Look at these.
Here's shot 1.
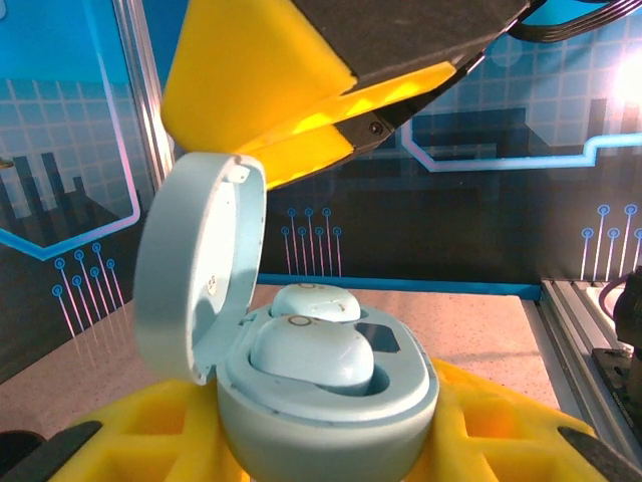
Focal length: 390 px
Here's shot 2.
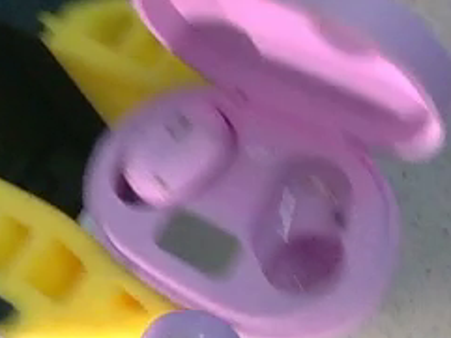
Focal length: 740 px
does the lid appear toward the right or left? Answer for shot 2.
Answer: right
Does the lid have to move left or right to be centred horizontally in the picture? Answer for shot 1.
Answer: right
